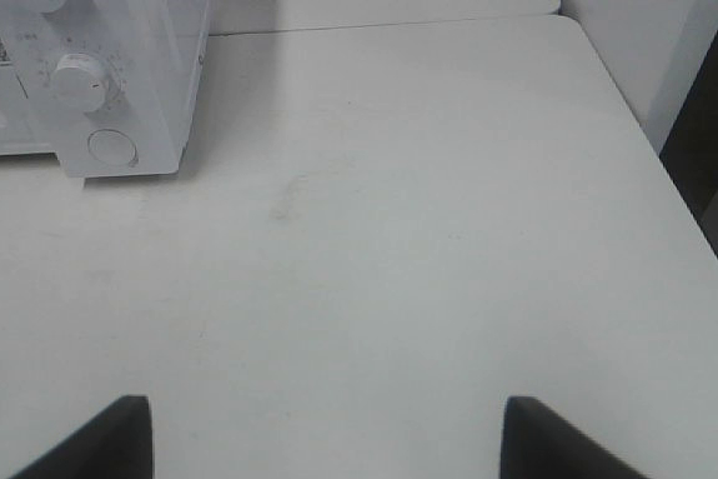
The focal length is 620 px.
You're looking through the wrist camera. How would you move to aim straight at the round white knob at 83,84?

left by 6.4in, up by 1.6in

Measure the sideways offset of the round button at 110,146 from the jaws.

left by 6.5in

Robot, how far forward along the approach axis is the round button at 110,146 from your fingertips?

15.7in

